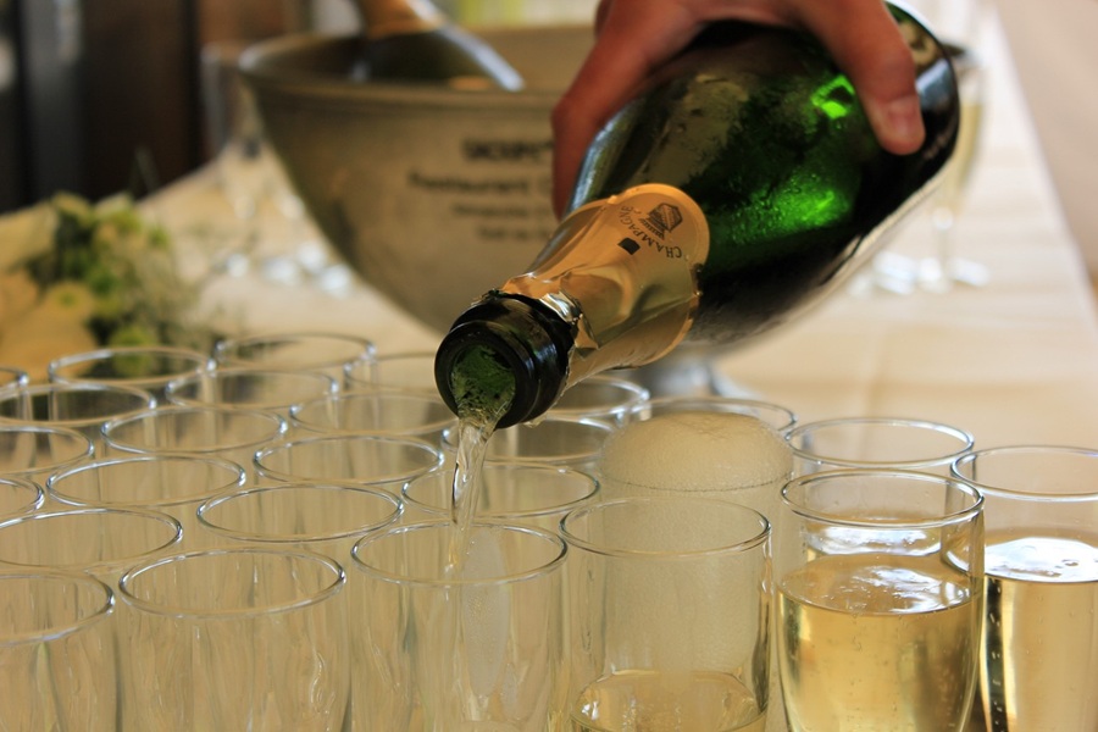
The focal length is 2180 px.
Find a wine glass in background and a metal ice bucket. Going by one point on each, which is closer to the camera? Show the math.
Wine glass in background: pixel (958, 181), depth ≈ 146.4 cm
Metal ice bucket: pixel (419, 162), depth ≈ 105.8 cm
Comparison: 105.8 < 146.4
Answer: metal ice bucket
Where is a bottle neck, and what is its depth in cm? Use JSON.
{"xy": [582, 306], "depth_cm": 71.7}
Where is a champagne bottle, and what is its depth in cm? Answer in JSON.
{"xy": [703, 217], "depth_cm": 79.8}
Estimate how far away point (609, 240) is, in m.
0.74
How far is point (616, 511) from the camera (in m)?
0.71
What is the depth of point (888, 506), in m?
0.74
